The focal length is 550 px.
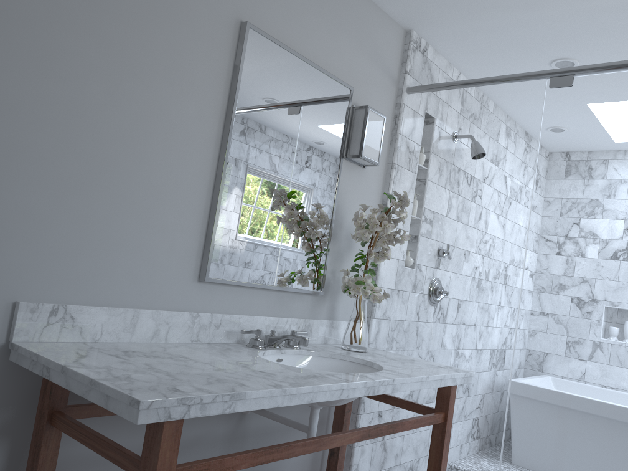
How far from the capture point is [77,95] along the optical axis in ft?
5.29

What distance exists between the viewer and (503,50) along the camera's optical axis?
9.87 ft

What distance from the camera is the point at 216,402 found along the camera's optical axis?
1262 millimetres

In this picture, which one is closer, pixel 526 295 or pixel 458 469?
pixel 458 469

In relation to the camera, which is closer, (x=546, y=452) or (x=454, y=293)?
(x=546, y=452)

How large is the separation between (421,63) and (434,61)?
153 mm

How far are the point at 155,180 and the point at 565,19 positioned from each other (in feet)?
6.75

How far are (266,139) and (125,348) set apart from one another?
961 millimetres

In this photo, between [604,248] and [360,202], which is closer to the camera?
[360,202]

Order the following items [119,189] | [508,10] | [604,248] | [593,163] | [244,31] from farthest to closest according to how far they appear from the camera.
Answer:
[593,163], [604,248], [508,10], [244,31], [119,189]

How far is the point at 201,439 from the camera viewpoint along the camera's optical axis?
2052 millimetres

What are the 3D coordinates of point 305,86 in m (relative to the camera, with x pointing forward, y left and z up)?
(2.33, 0.04, 0.63)

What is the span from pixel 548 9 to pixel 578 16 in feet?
0.51

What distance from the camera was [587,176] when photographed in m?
6.84

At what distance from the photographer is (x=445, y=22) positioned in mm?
2799

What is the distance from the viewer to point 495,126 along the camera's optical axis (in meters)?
6.93

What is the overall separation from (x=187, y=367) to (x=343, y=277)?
117 cm

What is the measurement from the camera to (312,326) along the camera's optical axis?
2480mm

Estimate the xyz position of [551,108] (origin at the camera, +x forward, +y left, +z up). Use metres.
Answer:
(6.70, -2.88, 1.54)

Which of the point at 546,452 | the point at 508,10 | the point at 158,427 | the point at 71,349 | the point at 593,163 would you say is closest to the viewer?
the point at 158,427

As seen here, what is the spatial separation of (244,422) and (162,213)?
0.93 meters

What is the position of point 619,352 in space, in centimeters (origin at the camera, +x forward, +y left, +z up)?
(560, -310, -119)

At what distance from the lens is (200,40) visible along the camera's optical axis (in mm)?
1931
